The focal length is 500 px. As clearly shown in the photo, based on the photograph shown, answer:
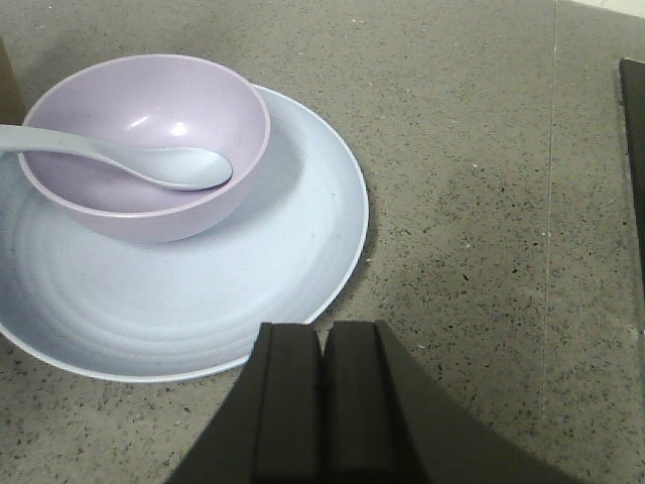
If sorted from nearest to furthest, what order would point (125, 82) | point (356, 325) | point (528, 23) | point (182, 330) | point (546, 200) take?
point (356, 325)
point (182, 330)
point (125, 82)
point (546, 200)
point (528, 23)

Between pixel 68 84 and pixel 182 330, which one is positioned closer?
pixel 182 330

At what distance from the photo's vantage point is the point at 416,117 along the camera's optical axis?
39.8 centimetres

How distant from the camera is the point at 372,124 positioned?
0.39 metres

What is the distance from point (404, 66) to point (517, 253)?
203mm

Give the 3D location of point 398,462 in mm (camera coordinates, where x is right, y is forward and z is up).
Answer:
(11, 74, -35)

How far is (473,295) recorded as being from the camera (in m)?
0.30

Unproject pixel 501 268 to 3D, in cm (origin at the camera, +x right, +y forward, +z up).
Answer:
(11.3, 31.6, -2.7)

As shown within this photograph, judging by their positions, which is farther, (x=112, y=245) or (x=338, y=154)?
(x=338, y=154)

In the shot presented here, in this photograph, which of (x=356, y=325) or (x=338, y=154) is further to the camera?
(x=338, y=154)

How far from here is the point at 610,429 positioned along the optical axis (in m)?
0.26

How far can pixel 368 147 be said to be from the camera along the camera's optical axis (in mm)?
372

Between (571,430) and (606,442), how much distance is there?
18mm

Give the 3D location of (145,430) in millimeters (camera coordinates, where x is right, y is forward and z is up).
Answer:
(-84, 240, -97)

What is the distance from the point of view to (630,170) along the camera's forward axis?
38.2 centimetres

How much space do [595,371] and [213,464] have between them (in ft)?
0.90

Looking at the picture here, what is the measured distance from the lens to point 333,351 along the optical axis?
10.2 centimetres

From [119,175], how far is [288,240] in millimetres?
115

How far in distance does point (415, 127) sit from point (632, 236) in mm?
169

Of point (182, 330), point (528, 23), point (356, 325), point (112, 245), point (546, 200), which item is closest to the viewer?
point (356, 325)

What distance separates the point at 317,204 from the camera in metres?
0.33

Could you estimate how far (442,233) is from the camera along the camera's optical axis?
0.33 metres

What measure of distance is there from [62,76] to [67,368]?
10.28 inches
